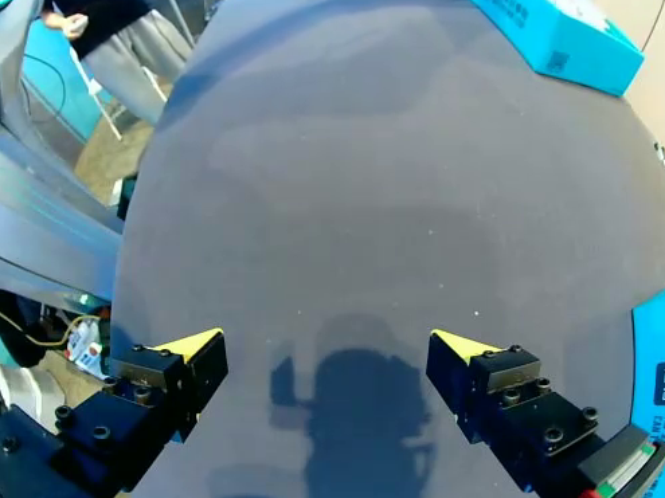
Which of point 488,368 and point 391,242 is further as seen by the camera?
point 391,242

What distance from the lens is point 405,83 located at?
0.326m

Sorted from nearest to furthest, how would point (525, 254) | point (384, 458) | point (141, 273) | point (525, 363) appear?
point (525, 363) → point (384, 458) → point (525, 254) → point (141, 273)

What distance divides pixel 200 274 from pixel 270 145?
0.545 feet

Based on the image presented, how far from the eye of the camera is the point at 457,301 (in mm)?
235

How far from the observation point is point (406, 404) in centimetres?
21.2

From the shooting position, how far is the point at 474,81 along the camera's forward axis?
1.055 feet

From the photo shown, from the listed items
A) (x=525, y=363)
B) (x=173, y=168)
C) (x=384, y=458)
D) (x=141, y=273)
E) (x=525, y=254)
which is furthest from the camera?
(x=173, y=168)

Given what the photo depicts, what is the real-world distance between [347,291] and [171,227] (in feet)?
0.696

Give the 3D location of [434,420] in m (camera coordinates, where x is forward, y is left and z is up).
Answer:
(0.204, -0.089, -0.152)

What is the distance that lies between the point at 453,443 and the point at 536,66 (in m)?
0.562

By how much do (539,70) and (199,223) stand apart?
1.912 feet

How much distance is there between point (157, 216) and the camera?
0.970 feet

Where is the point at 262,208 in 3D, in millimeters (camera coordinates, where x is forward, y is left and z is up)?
(284, 72, 41)

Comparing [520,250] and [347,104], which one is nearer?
[520,250]

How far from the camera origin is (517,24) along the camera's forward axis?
31.1cm

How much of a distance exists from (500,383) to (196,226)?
0.303m

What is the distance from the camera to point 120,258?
0.284 metres

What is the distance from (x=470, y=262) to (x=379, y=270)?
89 mm

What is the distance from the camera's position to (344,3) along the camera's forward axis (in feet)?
1.415

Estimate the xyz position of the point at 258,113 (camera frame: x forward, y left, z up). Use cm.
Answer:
(33.1, 9.7, 17.7)

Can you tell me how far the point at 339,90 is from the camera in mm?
331

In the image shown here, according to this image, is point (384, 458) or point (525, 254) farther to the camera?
point (525, 254)
